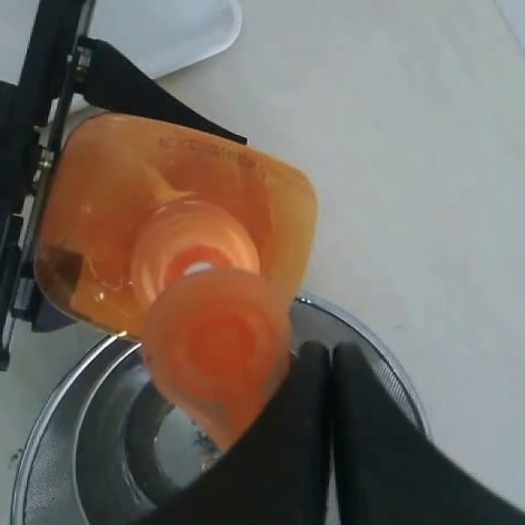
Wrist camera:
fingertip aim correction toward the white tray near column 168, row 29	113 millimetres left; 72 millimetres up
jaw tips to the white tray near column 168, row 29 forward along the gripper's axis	315 millimetres
